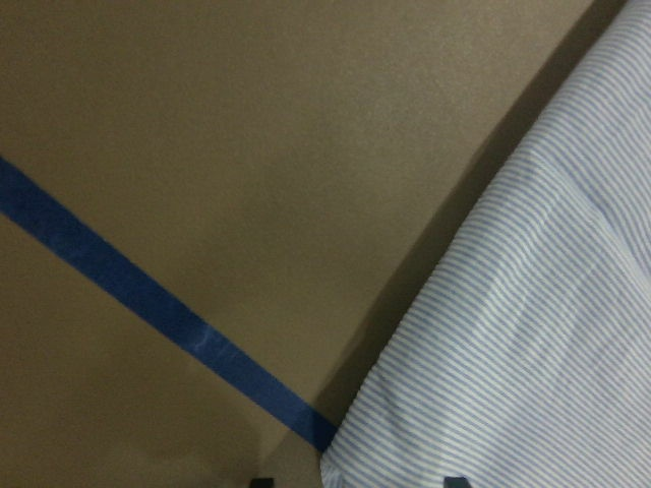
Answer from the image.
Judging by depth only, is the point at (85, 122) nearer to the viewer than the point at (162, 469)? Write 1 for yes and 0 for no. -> 1
